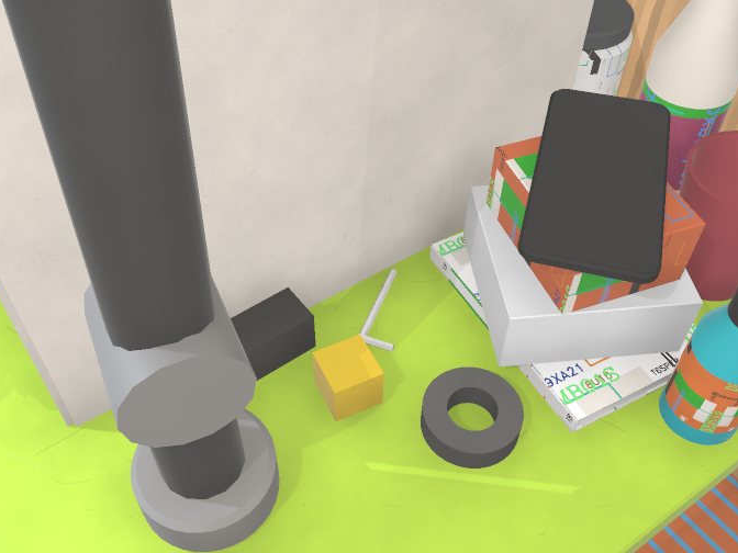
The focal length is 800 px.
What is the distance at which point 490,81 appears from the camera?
0.537 meters

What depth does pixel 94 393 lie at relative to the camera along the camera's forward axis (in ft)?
1.657

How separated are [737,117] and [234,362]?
862 millimetres

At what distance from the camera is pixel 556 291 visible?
0.495m

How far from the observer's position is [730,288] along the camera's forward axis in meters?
0.578

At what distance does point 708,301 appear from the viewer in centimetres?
59.2

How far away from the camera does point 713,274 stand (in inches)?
22.36

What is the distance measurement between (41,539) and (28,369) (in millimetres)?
129

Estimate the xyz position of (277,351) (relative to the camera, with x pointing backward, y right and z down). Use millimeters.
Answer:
(-535, -62, 51)

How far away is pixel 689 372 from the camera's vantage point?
48.7cm

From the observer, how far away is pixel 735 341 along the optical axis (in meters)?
0.453

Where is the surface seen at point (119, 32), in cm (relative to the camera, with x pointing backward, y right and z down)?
(-23.1, -7.3, -7.2)

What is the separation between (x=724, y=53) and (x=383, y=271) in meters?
0.270

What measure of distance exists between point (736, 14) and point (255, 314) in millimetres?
362

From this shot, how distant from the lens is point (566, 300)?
486mm

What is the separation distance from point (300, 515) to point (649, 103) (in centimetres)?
34.8

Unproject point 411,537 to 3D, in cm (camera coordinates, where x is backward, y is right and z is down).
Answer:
(-47.2, 2.5, 15.3)
